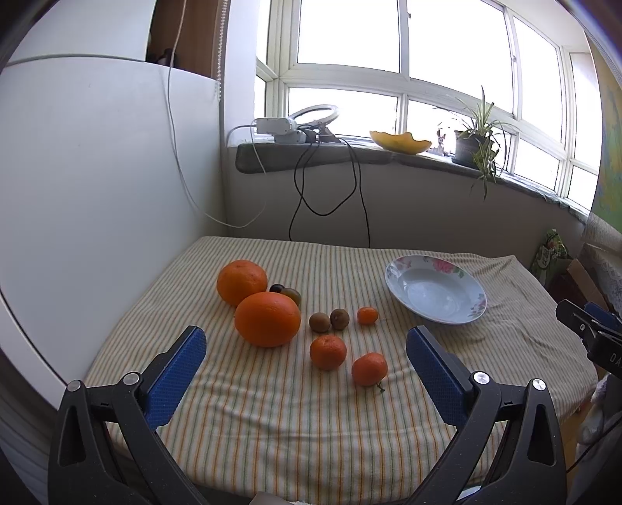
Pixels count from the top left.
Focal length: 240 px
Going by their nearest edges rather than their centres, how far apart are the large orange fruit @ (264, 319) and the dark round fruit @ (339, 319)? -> 47 millimeters
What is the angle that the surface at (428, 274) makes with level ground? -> 27 deg
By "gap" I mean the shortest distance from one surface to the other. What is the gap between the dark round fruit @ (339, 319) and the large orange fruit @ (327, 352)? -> 41 millimeters
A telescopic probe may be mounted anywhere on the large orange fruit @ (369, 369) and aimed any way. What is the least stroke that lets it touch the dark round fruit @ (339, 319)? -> 70 millimeters
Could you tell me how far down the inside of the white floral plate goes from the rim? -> 27 millimeters
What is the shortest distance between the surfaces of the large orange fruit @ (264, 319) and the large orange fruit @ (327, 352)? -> 23 millimeters
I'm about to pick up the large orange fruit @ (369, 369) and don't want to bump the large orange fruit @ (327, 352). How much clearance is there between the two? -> 13 millimeters
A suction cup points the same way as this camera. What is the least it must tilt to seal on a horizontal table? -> 61 deg
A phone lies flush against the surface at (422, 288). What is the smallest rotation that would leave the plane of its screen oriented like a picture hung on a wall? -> 83 deg
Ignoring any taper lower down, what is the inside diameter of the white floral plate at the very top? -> 159 millimeters
